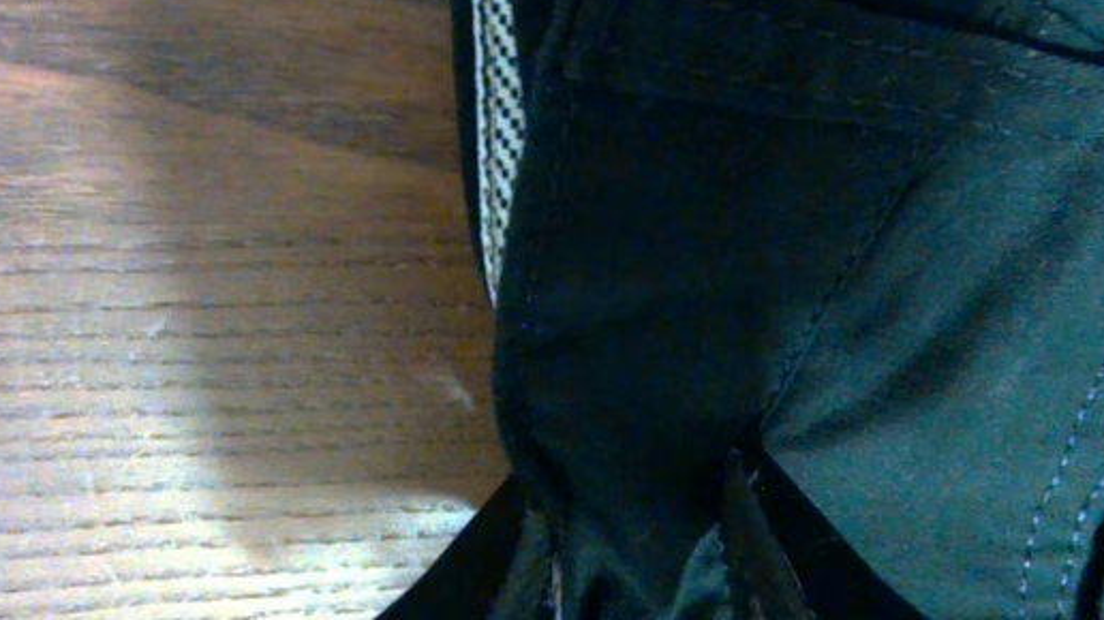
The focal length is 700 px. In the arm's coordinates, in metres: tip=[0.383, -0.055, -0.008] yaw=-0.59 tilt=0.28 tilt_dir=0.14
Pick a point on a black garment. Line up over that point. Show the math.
Black garment: at (914, 242)
Going straight down, the gripper lands at: (639, 482)
Gap right in the image ≈ 0.039 m
Gap up in the image ≈ 0.032 m
Image right, in the arm's axes = (cos(yaw), sin(yaw)) = (cos(-0.59), sin(-0.59)) = (0.831, -0.556)
Image up, in the arm's axes = (-sin(yaw), cos(yaw)) = (0.556, 0.831)
Move = gap right × image right + gap up × image up = 0.039 × (0.831, -0.556) + 0.032 × (0.556, 0.831) = (0.050, 0.005) m
Target = tip + move = (0.383, -0.055) + (0.050, 0.005) = (0.433, -0.050) m
Length of the move = √(0.050² + 0.005²) = 0.050 m
Lined up before moving (within 0.02 m)? 0.050 ≥ 0.02, so no
